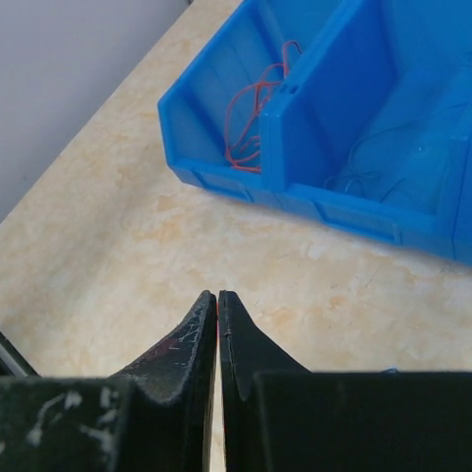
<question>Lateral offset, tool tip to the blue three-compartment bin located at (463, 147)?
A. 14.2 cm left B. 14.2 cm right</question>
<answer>B</answer>
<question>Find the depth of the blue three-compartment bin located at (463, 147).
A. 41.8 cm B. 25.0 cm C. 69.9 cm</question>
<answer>B</answer>
